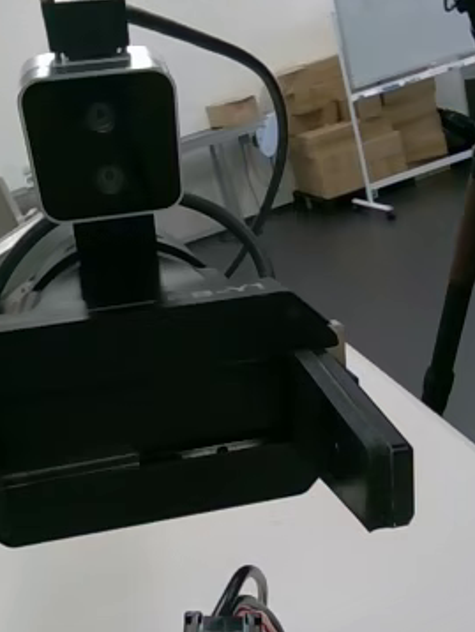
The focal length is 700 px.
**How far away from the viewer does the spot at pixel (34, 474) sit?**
It's roughly 19.3 cm from the lens.

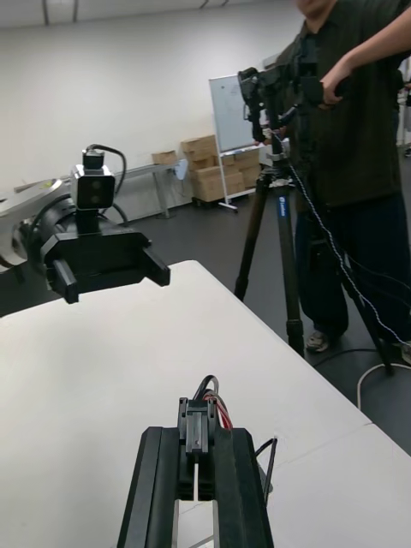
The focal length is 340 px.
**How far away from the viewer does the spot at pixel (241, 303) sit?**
It's roughly 90.7 cm from the lens.

